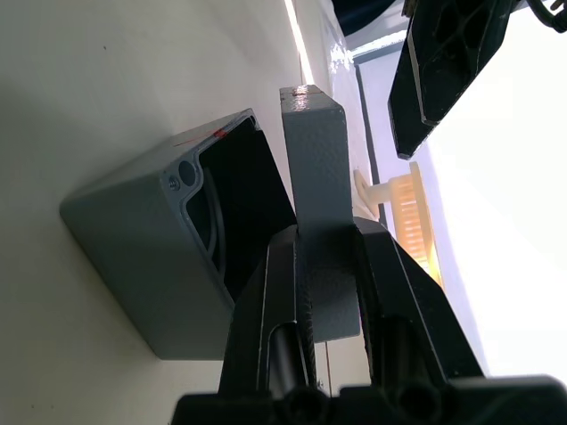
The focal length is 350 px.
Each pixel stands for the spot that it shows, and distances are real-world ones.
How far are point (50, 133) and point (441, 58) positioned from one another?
125 mm

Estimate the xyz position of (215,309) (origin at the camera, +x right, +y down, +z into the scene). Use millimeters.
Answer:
(-20, 29, 105)

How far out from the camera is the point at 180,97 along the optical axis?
178mm

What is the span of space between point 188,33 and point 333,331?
7.08 inches

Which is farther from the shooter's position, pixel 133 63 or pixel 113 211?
pixel 133 63

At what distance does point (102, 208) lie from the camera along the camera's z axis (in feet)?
0.317

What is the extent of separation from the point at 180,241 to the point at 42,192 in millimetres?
43

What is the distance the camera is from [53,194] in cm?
10.2

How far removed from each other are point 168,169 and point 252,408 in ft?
0.202

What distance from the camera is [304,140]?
8.5 cm

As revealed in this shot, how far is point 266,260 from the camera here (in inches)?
3.31

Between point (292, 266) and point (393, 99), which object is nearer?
point (292, 266)

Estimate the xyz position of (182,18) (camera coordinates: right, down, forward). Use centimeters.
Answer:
(-5.6, -10.8, 19.2)

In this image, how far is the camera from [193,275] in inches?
3.95

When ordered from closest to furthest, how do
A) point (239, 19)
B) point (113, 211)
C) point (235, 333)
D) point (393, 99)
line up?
1. point (235, 333)
2. point (113, 211)
3. point (393, 99)
4. point (239, 19)

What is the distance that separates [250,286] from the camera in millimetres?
75

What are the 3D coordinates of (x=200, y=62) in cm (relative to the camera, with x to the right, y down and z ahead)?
(-4.9, -8.9, 20.5)

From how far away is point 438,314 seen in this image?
63 mm

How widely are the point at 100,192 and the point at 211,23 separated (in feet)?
0.585

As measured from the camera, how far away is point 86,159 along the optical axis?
0.116 meters

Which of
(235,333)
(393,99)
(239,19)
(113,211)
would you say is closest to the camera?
(235,333)

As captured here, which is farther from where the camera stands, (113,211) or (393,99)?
(393,99)

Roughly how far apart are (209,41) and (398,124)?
0.145 meters
